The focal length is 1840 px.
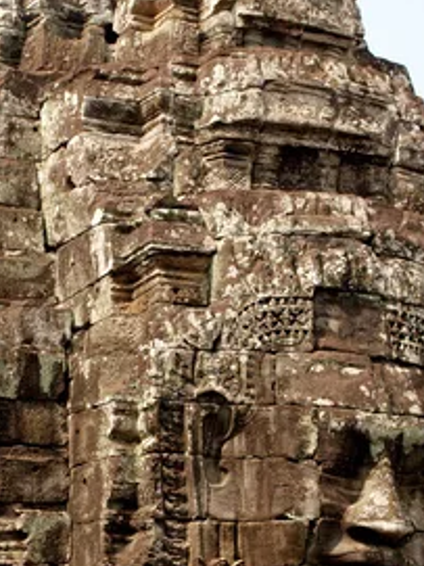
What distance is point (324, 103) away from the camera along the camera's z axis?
11.8m

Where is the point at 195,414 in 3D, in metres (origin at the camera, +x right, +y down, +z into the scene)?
(-0.10, 0.76, 10.65)

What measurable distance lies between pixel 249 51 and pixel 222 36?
0.25m

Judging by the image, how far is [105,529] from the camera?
10617mm

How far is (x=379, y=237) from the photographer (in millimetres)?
11143

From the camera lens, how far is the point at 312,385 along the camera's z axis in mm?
10651

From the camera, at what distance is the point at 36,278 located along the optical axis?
464 inches

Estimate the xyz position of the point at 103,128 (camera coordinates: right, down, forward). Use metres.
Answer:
(-0.70, -0.99, 11.82)

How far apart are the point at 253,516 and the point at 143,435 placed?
0.79 meters

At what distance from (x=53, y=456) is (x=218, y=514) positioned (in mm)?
1217

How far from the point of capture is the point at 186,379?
35.0ft

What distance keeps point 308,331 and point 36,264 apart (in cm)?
203

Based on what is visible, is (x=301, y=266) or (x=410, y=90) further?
(x=410, y=90)

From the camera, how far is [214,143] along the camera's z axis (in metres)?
11.5

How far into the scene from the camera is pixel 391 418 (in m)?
10.7

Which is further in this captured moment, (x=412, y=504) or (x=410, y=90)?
(x=410, y=90)

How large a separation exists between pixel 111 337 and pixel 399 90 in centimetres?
314

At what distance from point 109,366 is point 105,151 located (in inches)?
60.2

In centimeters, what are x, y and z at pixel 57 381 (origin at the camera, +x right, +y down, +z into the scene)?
(-95, 60, 1131)

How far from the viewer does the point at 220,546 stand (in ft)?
34.5

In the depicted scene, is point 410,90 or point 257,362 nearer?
point 257,362
